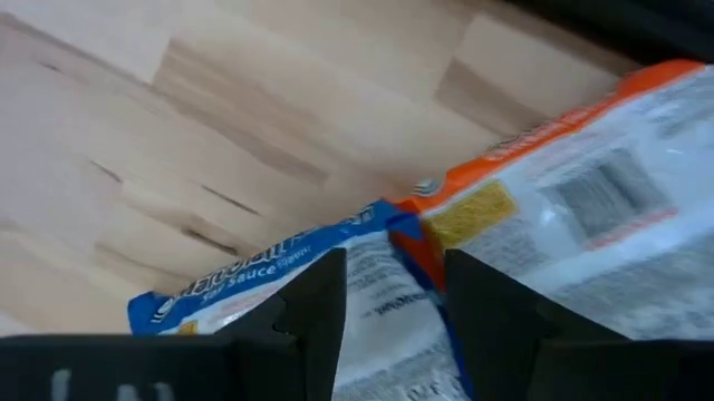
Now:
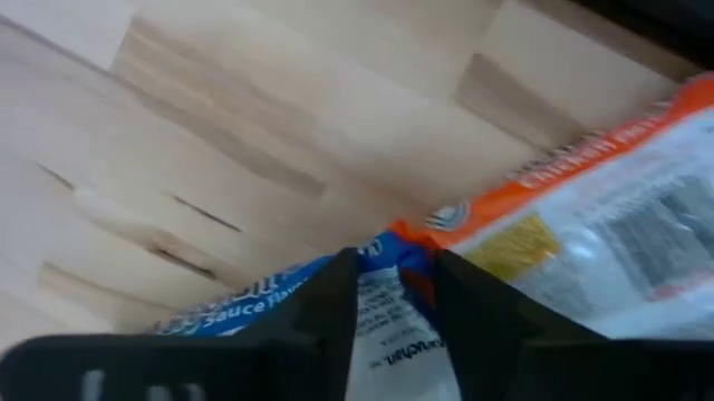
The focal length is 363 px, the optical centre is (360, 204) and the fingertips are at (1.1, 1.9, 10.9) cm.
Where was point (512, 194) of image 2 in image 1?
[479, 166]
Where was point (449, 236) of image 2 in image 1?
[427, 201]
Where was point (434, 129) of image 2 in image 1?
[417, 123]
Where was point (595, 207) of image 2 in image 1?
[545, 175]
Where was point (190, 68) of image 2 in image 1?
[216, 80]
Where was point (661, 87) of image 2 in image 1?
[607, 81]
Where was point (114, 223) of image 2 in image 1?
[154, 210]
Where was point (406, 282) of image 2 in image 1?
[395, 243]
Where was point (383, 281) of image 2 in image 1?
[374, 243]
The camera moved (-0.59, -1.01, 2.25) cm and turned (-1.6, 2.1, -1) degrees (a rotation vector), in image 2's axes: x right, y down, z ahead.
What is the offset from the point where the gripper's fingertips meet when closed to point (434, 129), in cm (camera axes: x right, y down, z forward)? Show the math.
Same point in image 1: (417, 123)
Lens distortion: small
With the camera's turn undone = (417, 123) rotated by (1.6, -2.1, 1) degrees = (405, 114)
Disparity in x = 405 - 434 = -29 px
Pixels from centre = 405 - 360 = 45 px
Depth = (focal length × move right - pixels from centre × move ahead) / disparity = (363 × (-0.59) - 45 × 2.25) / (-29) = (-214.17 - 101.25) / (-29) = -315.42 / (-29) = 10.9 cm
Right of the camera = (x - centre x) × depth / focal length = (434 - 360) × 10.9 / 363 = 2.2 cm
Down from the camera = (y - centre y) × depth / focal length = (129 - 204) × 10.9 / 363 = -2.3 cm
From the fingertips = (right, down, depth) - fingertips = (2.2, -2.3, 10.9) - (1.1, 1.9, 10.9) = (1.1, -4.2, 0.0) cm
Between the fingers? no
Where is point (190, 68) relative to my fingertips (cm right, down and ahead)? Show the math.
Same point in image 1: (216, 80)
Lens distortion: small
With the camera's turn undone = (216, 80) rotated by (1.6, -2.1, 1) degrees = (201, 64)
Disparity in x = 201 - 190 = 11 px
Pixels from centre = 201 - 360 = -159 px
Depth = (focal length × move right - pixels from centre × move ahead) / disparity = (363 × (-0.59) - (-159) × 2.25) / 11 = (-214.17 - (-357.75)) / 11 = 143.58 / 11 = 13.1 cm
Right of the camera = (x - centre x) × depth / focal length = (190 - 360) × 13.1 / 363 = -6.1 cm
Down from the camera = (y - centre y) × depth / focal length = (68 - 204) × 13.1 / 363 = -4.9 cm
From the fingertips = (right, down, depth) - fingertips = (-6.1, -4.9, 13.1) - (1.1, 1.9, 10.9) = (-7.2, -6.8, 2.2) cm
Between the fingers? no
